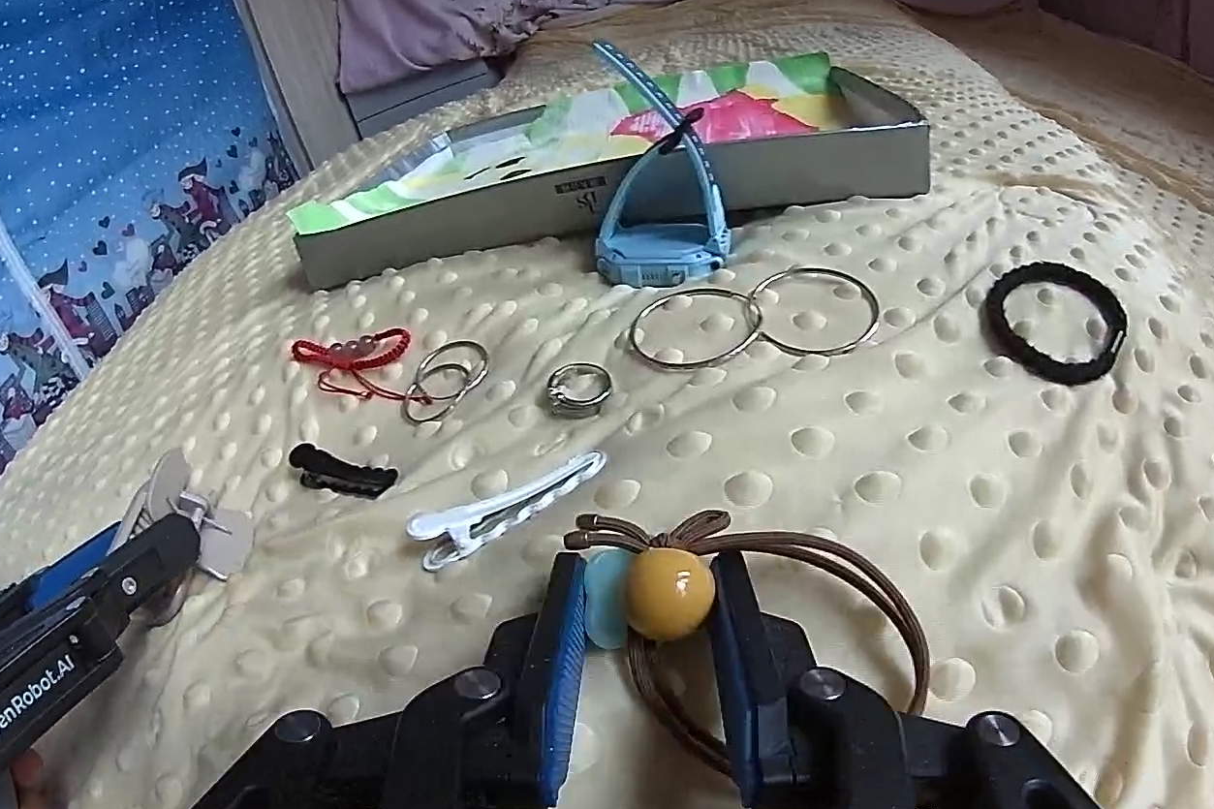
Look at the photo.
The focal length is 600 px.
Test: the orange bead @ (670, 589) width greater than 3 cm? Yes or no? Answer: no
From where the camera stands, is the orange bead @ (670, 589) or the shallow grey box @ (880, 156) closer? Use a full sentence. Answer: Between the orange bead @ (670, 589) and the shallow grey box @ (880, 156), the one closer to the camera is the orange bead.
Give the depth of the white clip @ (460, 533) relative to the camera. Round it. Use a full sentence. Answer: The z-distance from the camera to the white clip @ (460, 533) is 15 cm.
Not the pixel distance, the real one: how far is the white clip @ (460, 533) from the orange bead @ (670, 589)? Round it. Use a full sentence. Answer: The 3D distance between the white clip @ (460, 533) and the orange bead @ (670, 589) comes to 7 cm.
